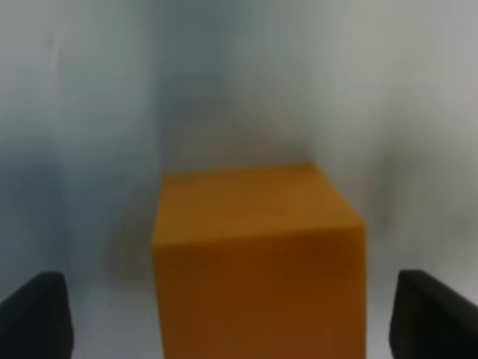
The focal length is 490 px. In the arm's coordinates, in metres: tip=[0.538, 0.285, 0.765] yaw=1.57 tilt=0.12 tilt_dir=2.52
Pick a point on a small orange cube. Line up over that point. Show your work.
Small orange cube: at (257, 254)
Going straight down, the gripper lands at: (237, 287)
Gap right in the picture ≈ 0.001 m
Gap up in the picture ≈ 0.023 m
Picture right, in the arm's axes = (cos(yaw), sin(yaw)) = (cos(1.57), sin(1.57)) = (0.001, 1.000)
Picture up, in the arm's axes = (-sin(yaw), cos(yaw)) = (-1.000, 0.001)
Move = gap right · picture right + gap up · picture up = 0.001 · (0.001, 1.000) + 0.023 · (-1.000, 0.001) = (-0.023, 0.001) m
Goal = tip + move = (0.538, 0.285) + (-0.023, 0.001) = (0.515, 0.286) m
Distance to move = √((-0.023)² + 0.001²) = 0.023 m
Lined up before the move (within 0.02 m)? 0.023 ≥ 0.02, so no
